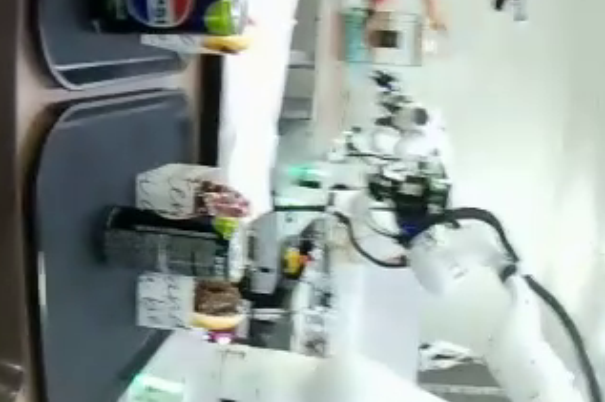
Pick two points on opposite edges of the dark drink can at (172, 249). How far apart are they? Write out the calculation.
True size ≈ 4.3 cm
Edge pixels: (170, 272), (176, 221)
Apparent size = sqrt((176 - 170)^2 + (272 - 221)^2) = 51 px
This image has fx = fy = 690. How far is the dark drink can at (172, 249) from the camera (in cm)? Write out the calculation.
Depth = focal length * true size / apparent size = 690 * 4.3 / 51 = 58.2 cm
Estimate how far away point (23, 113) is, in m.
0.40
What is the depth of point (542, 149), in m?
3.63
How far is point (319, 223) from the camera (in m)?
2.43
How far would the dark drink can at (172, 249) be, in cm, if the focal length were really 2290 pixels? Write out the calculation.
Depth = focal length * true size / apparent size = 2290 * 4.3 / 51 = 193.1 cm
